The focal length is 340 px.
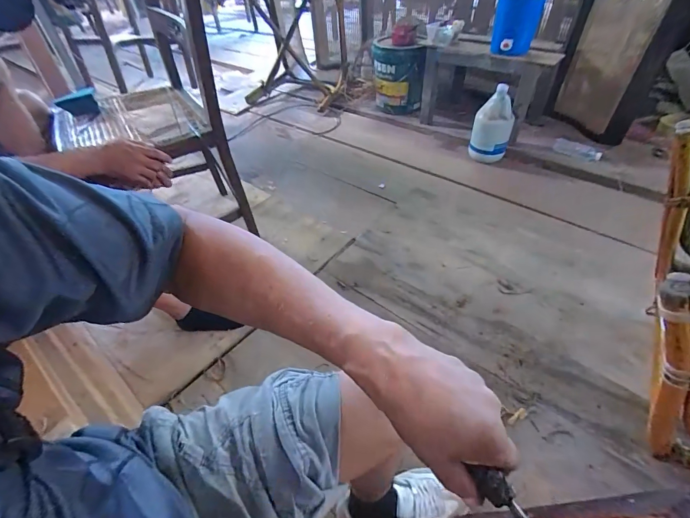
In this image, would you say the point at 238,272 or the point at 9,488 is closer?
the point at 9,488

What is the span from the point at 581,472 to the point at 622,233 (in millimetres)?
897

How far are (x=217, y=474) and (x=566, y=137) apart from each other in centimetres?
189.8

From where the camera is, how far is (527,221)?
4.004 feet

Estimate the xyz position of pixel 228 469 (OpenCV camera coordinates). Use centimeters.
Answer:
(-12.0, 21.6, 35.3)

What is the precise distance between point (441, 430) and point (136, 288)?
0.240m

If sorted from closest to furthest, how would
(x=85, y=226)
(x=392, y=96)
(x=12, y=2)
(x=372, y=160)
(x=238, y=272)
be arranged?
1. (x=85, y=226)
2. (x=238, y=272)
3. (x=12, y=2)
4. (x=372, y=160)
5. (x=392, y=96)

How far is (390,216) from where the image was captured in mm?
1303

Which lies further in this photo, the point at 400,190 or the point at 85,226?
the point at 400,190

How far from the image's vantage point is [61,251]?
21.2cm

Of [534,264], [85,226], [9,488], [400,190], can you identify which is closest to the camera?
[9,488]

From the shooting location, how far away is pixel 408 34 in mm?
1673

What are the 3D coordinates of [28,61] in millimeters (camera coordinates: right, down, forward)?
(-1844, -1151, 2007)

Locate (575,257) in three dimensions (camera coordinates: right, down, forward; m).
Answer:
(0.722, -0.006, 1.080)

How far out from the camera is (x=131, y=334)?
3.386ft

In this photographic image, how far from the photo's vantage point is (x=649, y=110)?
1844mm

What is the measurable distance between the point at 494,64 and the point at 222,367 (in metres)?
1.563

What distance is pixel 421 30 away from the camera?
165.0cm

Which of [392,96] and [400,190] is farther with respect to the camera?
[392,96]

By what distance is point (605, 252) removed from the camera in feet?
3.493

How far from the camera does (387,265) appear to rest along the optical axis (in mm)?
1138

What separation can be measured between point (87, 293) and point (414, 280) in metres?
0.951

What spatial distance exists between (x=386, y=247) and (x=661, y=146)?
1.362 m
